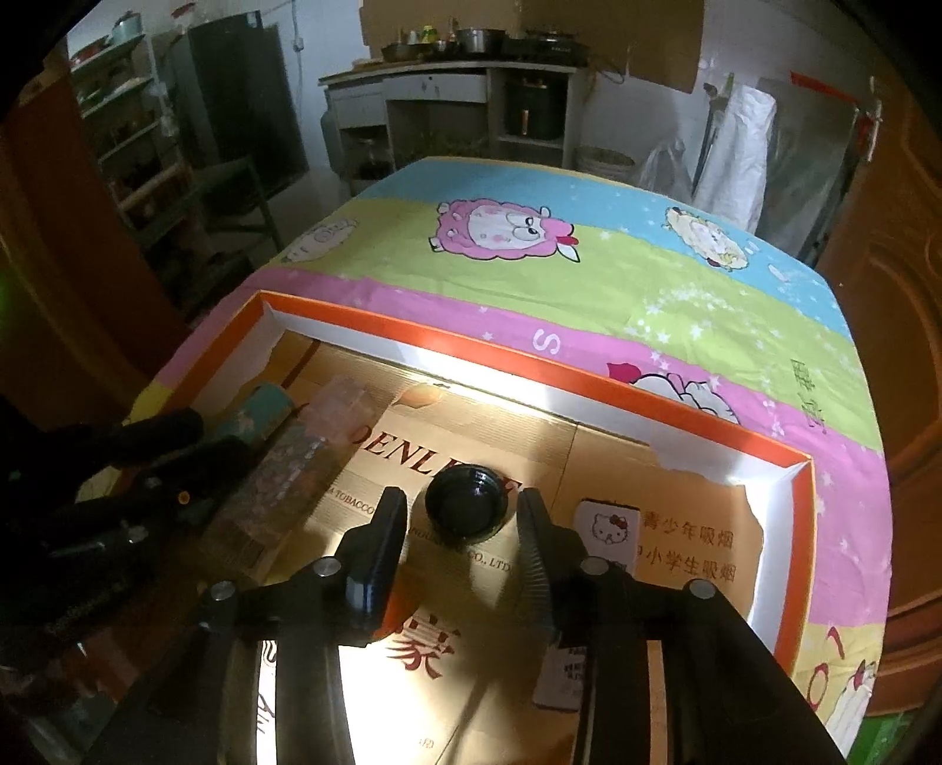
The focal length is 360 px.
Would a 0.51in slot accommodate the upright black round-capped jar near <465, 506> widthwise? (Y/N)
N.

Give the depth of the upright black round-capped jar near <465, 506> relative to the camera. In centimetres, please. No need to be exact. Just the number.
13

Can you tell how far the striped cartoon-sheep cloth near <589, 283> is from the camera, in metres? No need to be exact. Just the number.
0.22

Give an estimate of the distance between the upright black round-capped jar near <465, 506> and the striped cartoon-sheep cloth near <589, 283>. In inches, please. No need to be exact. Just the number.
7

